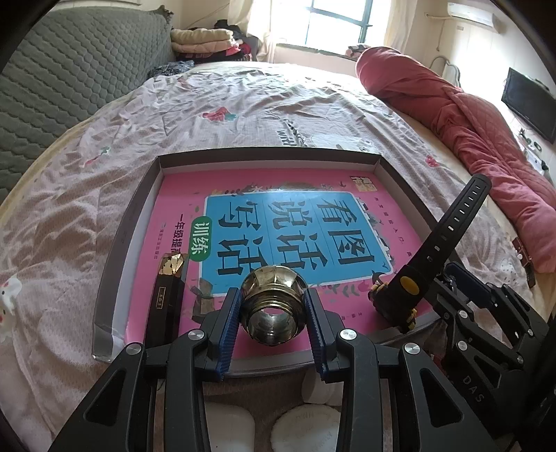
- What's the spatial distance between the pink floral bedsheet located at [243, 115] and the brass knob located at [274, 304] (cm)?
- approx. 41 cm
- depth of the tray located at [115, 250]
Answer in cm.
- approx. 13 cm
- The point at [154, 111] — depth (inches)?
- approx. 15 in
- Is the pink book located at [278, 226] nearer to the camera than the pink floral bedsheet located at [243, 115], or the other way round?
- the pink book
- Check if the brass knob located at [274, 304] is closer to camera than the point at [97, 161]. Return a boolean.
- true
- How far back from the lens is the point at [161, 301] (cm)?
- approx. 12 cm
